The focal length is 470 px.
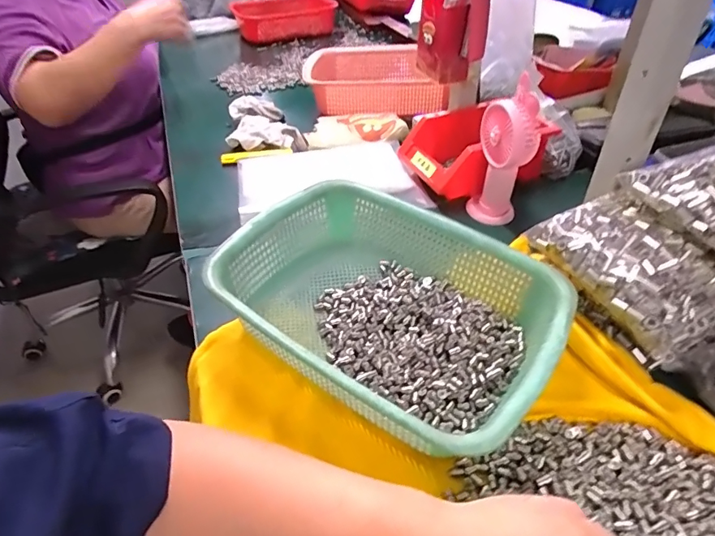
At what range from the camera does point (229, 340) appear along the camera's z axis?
0.448 meters

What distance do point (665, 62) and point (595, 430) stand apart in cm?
31.2

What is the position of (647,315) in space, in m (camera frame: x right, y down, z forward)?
(0.227, 0.038, 0.370)

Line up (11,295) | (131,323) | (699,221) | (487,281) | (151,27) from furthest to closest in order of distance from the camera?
(131,323)
(11,295)
(151,27)
(487,281)
(699,221)

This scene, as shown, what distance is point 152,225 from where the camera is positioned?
1.130 metres

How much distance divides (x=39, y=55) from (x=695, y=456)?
3.372 ft

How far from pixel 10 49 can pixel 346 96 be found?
581mm

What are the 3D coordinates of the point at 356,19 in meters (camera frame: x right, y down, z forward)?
(-0.003, -0.760, 1.424)

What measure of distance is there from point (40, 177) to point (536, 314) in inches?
43.20

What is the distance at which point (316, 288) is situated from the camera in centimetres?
49.5

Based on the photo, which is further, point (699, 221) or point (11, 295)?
point (11, 295)

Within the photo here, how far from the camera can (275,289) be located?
492mm

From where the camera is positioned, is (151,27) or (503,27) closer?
(503,27)

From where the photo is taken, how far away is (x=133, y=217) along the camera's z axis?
1.086 metres

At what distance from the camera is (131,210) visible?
106.4 cm

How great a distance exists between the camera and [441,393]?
1.279 ft

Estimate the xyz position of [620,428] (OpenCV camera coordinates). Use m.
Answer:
(0.213, 0.131, 0.382)

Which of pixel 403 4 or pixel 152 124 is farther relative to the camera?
pixel 403 4

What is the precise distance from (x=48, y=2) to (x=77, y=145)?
26.5 cm

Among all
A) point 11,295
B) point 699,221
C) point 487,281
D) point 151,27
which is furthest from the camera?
point 11,295

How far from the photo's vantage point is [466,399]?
39.1cm

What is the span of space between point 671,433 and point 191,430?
366 millimetres

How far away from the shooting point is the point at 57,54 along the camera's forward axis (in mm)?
752
